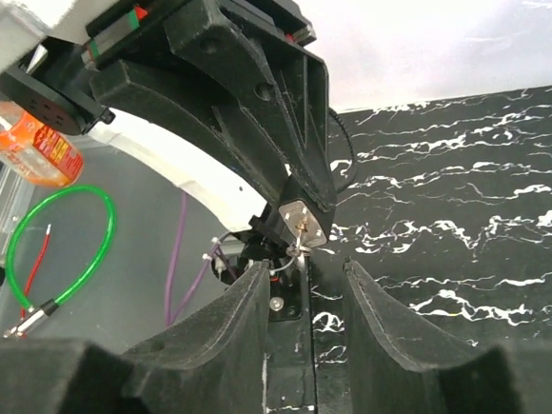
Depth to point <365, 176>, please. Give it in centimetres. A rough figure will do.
I'd say 66 centimetres.
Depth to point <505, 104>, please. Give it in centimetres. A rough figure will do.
I'd say 68 centimetres.
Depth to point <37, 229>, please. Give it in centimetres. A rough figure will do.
I'd say 74 centimetres.
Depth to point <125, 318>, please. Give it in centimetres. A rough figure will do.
I'd say 62 centimetres.
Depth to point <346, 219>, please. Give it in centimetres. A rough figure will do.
I'd say 63 centimetres.
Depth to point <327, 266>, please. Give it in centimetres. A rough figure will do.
I'd say 60 centimetres.
